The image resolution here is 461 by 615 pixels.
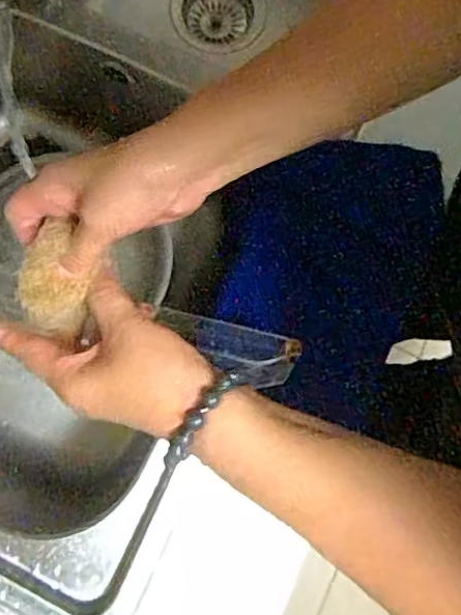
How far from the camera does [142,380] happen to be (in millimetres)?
328

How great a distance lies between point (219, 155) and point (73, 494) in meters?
0.381

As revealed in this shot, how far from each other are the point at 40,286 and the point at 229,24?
0.511 meters

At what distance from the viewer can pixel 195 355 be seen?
13.18 inches

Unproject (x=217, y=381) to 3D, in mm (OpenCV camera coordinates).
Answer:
(-9, 35, 326)

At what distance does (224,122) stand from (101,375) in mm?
157

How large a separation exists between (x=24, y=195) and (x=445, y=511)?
0.922 ft

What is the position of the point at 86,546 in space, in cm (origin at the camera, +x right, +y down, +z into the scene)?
(-10.5, 16.3, 44.7)

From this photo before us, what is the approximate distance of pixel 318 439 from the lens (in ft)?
1.070

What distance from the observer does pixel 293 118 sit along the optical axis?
344 millimetres

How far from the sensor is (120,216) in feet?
1.092

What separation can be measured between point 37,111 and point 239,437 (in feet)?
1.499

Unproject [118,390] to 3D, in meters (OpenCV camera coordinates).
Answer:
(-0.062, 0.042, 0.331)

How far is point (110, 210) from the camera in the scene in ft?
1.082

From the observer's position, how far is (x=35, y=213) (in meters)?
0.364

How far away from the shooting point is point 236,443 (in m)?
0.324

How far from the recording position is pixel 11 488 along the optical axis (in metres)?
0.569
